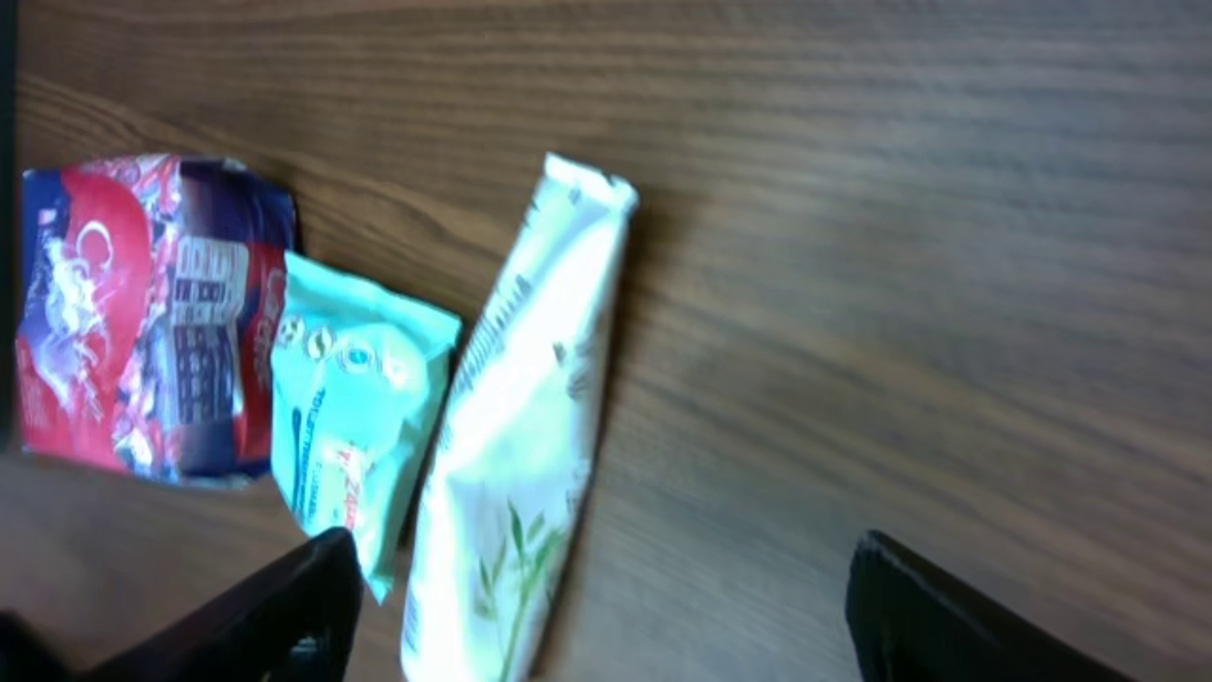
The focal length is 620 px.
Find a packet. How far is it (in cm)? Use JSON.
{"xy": [506, 482], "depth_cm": 20.2}
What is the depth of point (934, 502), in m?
0.182
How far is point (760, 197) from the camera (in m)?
0.194
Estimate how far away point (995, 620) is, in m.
0.065
